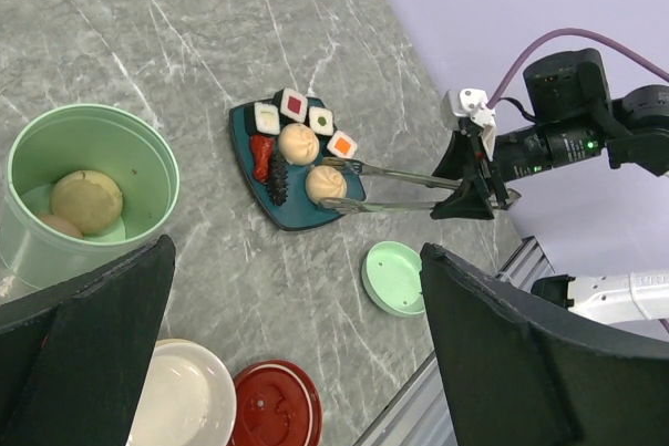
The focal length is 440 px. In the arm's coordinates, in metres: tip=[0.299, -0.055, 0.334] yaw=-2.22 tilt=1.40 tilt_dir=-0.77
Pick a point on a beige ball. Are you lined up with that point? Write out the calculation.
Beige ball: at (86, 197)
Spot straight below the gripper: (104, 355)
Gap right in the image ~ -0.052 m
Gap up in the image ~ 0.119 m
Image right, in the arm's axes = (cos(yaw), sin(yaw)) = (cos(-2.22), sin(-2.22)) = (-0.605, -0.797)
Image up, in the arm's axes = (-sin(yaw), cos(yaw)) = (0.797, -0.605)
Move = gap right * image right + gap up * image up = -0.052 * (-0.605, -0.797) + 0.119 * (0.797, -0.605) = (0.126, -0.031) m
New position = tip + move = (0.299, -0.055) + (0.126, -0.031) = (0.425, -0.086) m
Length of the move = sqrt(0.126**2 + (-0.031)**2) = 0.130 m
Lined up (within 0.02 m)? 0.130 >= 0.02, so no
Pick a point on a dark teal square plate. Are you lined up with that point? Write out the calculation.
Dark teal square plate: at (298, 214)
Spot straight below the gripper: (104, 355)
Gap right in the image ~ 0.189 m
Gap up in the image ~ 0.187 m
Image right, in the arm's axes = (cos(yaw), sin(yaw)) = (cos(-2.22), sin(-2.22)) = (-0.605, -0.797)
Image up, in the arm's axes = (-sin(yaw), cos(yaw)) = (0.797, -0.605)
Move = gap right * image right + gap up * image up = 0.189 * (-0.605, -0.797) + 0.187 * (0.797, -0.605) = (0.035, -0.264) m
New position = tip + move = (0.299, -0.055) + (0.035, -0.264) = (0.334, -0.319) m
Length of the move = sqrt(0.035**2 + (-0.264)**2) = 0.266 m
Lined up (within 0.02 m)? 0.266 >= 0.02, so no
